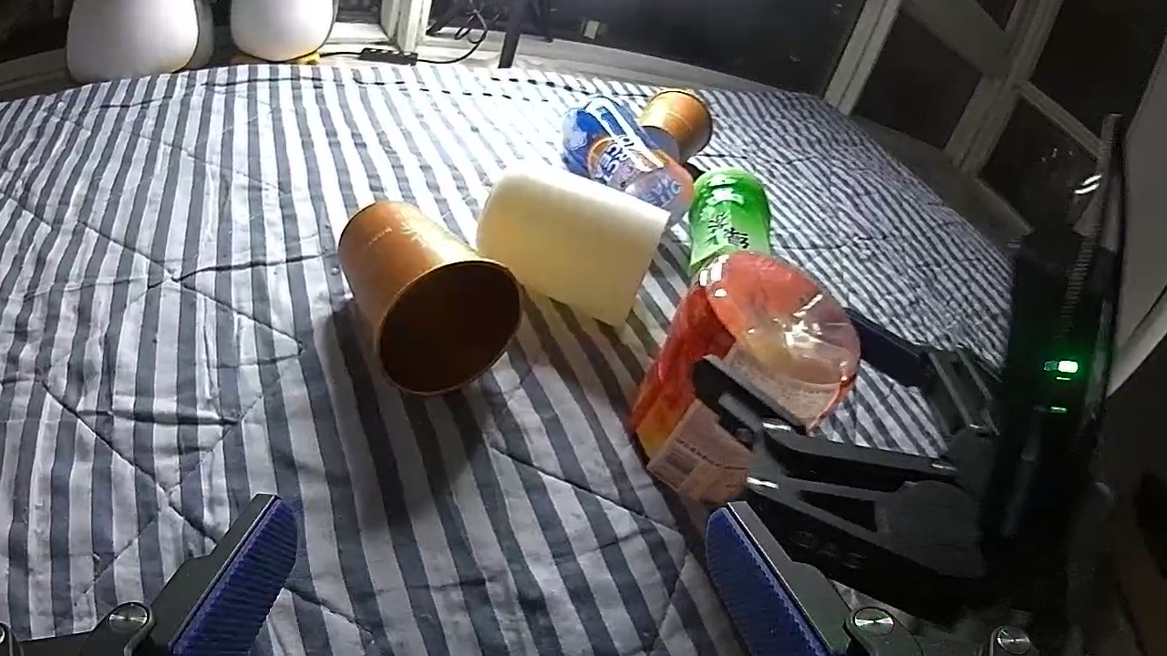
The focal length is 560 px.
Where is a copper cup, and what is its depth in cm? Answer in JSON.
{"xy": [441, 311], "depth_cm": 27.8}
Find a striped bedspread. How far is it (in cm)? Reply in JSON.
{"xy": [91, 332], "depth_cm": 24.0}
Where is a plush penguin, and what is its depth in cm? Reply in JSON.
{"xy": [284, 3], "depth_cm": 49.0}
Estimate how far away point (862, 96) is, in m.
0.980
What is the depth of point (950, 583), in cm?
10.7
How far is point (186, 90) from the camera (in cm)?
44.3
